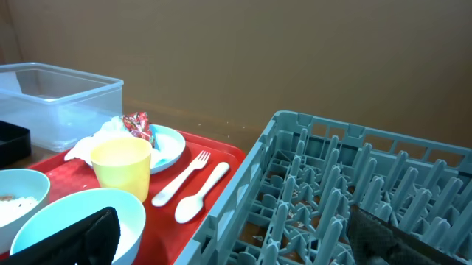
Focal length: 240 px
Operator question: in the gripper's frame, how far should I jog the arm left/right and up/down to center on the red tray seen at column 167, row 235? 85 mm left and 174 mm down
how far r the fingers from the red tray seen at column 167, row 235 243 mm
